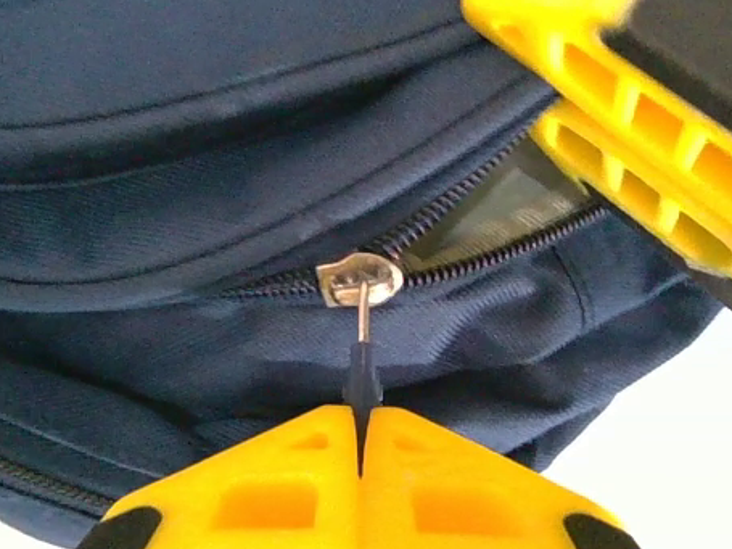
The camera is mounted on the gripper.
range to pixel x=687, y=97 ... 0.078 m.
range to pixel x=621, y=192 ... 0.115 m.
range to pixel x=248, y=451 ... 0.077 m.
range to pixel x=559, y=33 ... 0.088 m.
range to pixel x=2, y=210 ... 0.118 m.
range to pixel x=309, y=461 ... 0.075 m.
